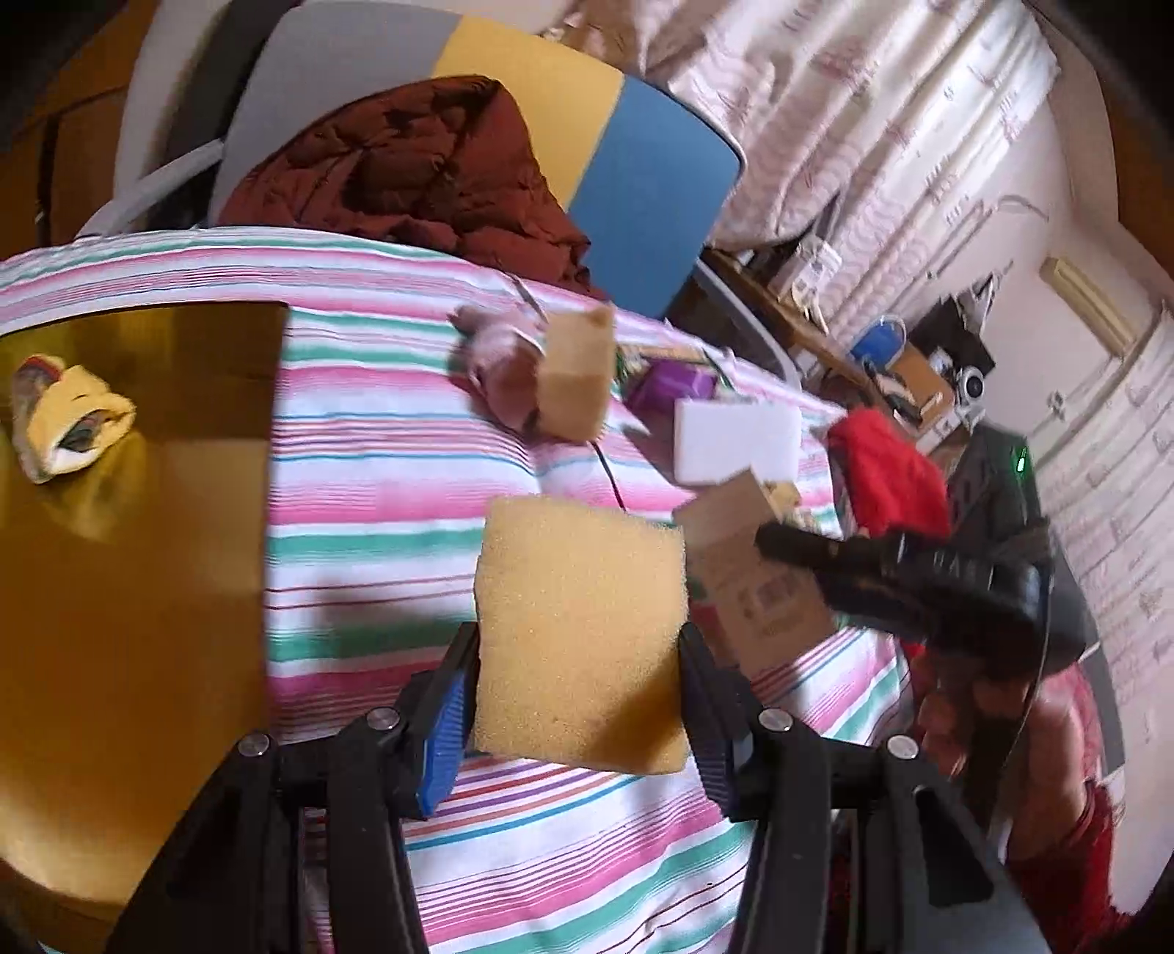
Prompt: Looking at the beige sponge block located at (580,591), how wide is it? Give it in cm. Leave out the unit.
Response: 4.9

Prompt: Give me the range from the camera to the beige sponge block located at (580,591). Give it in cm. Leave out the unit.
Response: 11.2

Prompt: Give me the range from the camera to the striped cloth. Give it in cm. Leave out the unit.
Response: 21.1

